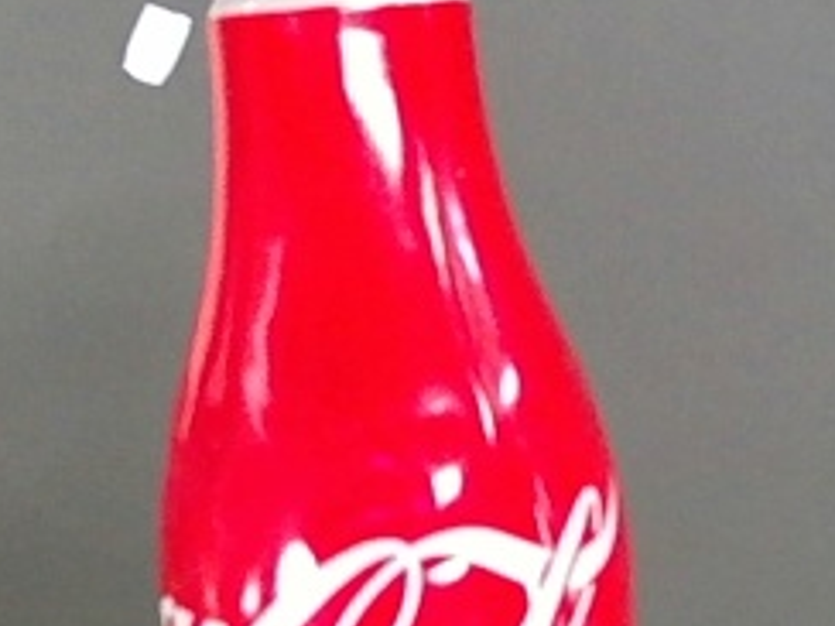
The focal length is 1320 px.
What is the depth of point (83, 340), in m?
0.553
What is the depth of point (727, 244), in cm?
57.0
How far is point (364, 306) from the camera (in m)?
0.121
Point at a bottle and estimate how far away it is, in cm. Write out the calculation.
Pixel: (391, 521)
Edge pixels: (170, 473), (611, 456)
Size in pixels = √((611 - 170)² + (473 - 456)²) = 441 px
True size ≈ 4.3 cm
Depth = focal length × true size / size in pixels = 1320 × 4.3 / 441 = 12.9 cm
